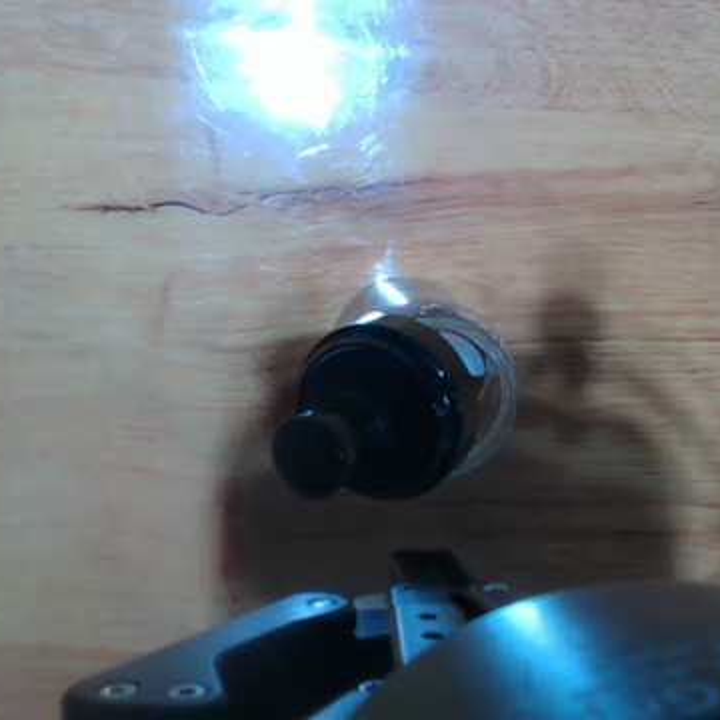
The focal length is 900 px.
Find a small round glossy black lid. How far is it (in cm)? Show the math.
Position in the image: (377, 433)
Edges: (374, 496), (379, 318)
Apparent size = √((379 − 374)² + (496 − 318)²) = 178 px
Real size ≈ 6.0 cm
Distance = focal length × real size ÷ apparent size = 900 × 6.0 ÷ 178 = 30.3 cm
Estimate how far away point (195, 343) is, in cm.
42.2
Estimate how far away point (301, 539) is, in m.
0.441
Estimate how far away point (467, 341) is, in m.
0.313
